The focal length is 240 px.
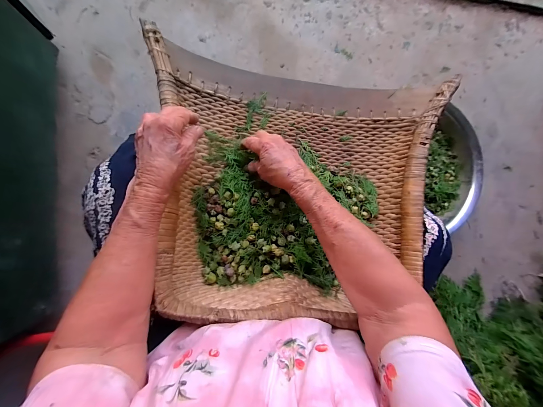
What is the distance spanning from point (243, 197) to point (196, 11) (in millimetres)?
712

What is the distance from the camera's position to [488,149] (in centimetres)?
91.3

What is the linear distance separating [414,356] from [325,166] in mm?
324

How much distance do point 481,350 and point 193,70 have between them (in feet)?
3.739

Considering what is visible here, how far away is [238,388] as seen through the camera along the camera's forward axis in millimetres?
210

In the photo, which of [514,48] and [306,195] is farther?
[514,48]

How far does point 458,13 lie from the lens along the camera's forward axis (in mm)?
893

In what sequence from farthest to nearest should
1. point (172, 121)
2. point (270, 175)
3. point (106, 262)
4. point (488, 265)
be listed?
point (488, 265)
point (270, 175)
point (172, 121)
point (106, 262)

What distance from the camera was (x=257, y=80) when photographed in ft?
1.462

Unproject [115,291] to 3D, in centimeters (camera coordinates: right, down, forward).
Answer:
(-16.6, 9.3, 25.1)

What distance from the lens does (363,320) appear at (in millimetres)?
292

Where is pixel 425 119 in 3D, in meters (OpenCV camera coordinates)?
(0.269, -0.147, 0.414)

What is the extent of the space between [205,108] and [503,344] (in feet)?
4.025

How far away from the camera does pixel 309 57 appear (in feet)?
2.656

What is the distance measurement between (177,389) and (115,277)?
12.8cm

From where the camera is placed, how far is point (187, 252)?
37.7 centimetres

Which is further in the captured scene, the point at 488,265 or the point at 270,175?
the point at 488,265

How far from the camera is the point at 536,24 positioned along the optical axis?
0.942 m

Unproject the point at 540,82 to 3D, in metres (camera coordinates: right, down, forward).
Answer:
(1.069, -0.483, 0.945)

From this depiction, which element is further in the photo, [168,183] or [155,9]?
[155,9]

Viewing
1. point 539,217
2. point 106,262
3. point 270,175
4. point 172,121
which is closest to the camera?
point 106,262

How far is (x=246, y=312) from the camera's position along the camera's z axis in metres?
0.333

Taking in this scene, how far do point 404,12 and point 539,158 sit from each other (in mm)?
838
